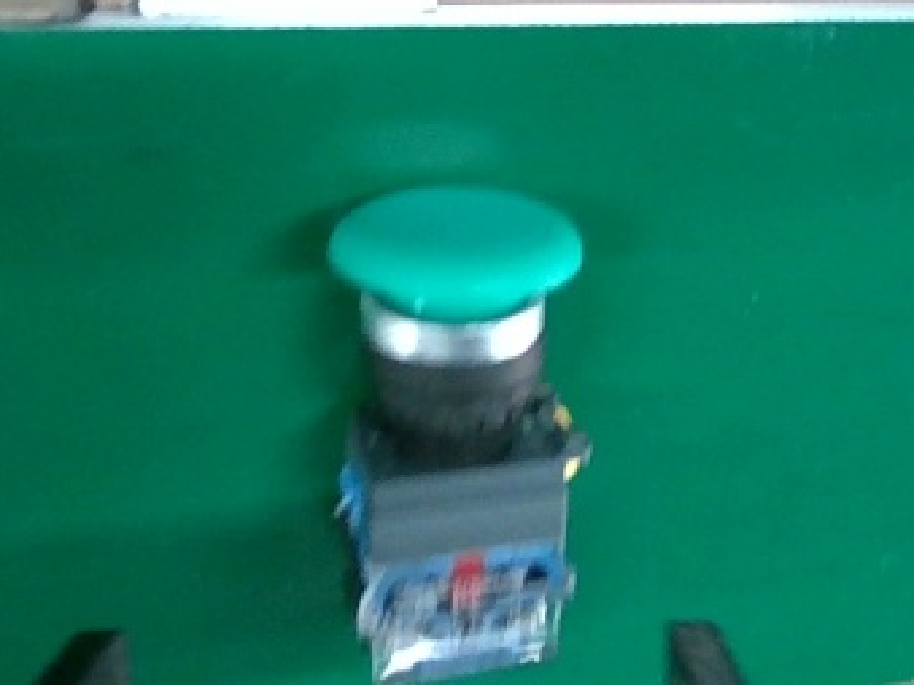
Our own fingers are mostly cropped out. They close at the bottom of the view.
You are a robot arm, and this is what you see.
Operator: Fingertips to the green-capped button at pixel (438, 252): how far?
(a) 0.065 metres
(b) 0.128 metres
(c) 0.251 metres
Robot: a
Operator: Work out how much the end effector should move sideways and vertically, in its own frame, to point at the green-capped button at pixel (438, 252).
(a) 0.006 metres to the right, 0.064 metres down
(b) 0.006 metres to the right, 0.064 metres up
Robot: b
